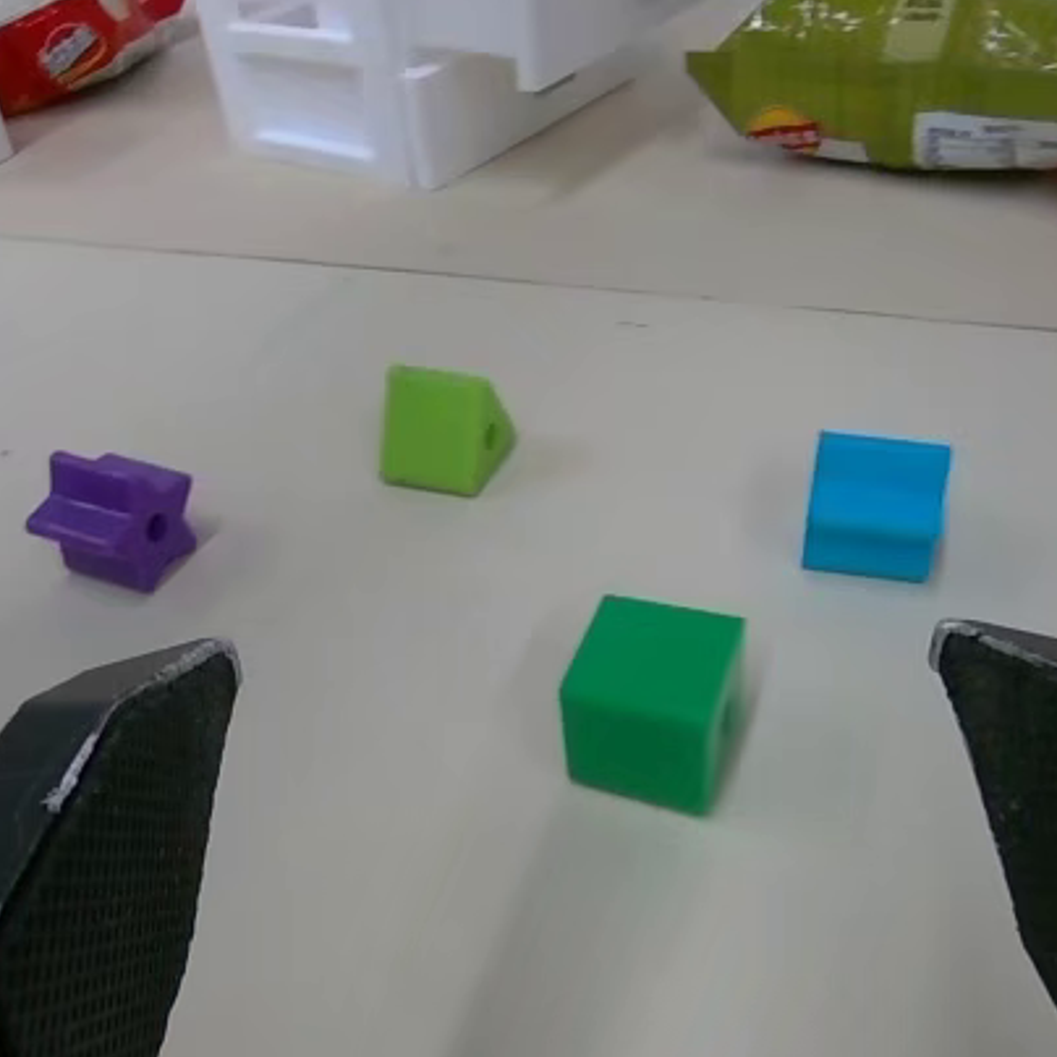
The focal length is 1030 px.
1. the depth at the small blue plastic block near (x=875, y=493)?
9.0in.
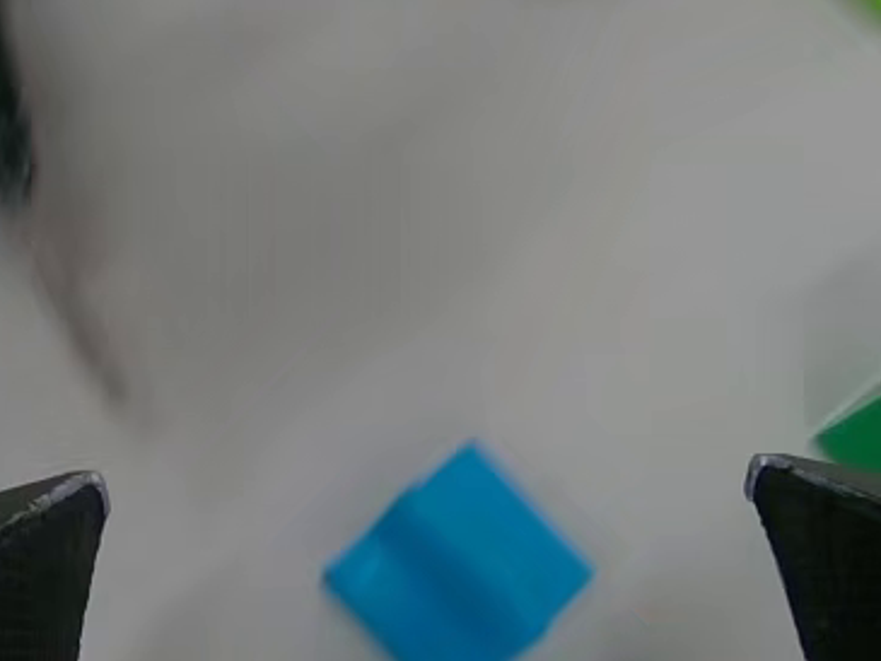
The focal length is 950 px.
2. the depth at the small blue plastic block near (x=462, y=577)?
5.8in.
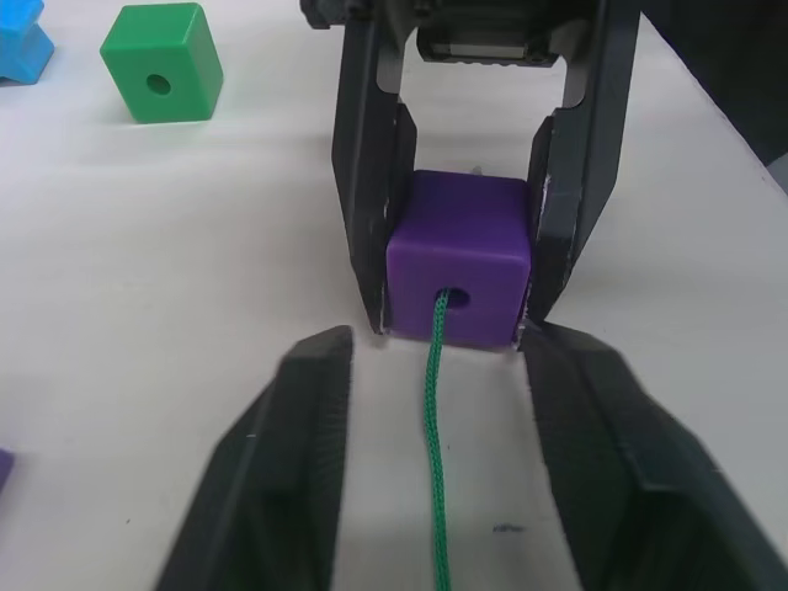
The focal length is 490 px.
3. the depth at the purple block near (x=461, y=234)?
4.0in.
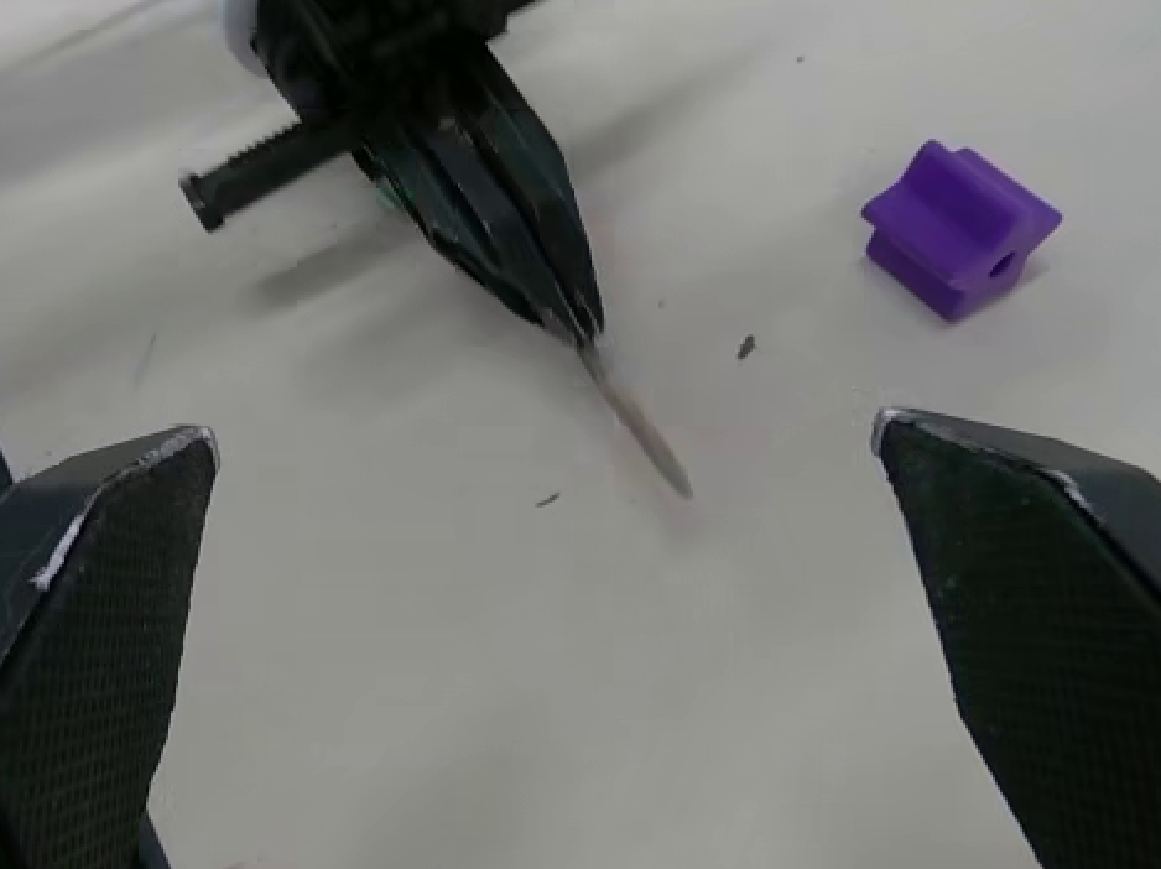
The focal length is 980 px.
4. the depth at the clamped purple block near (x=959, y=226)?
8.7in.
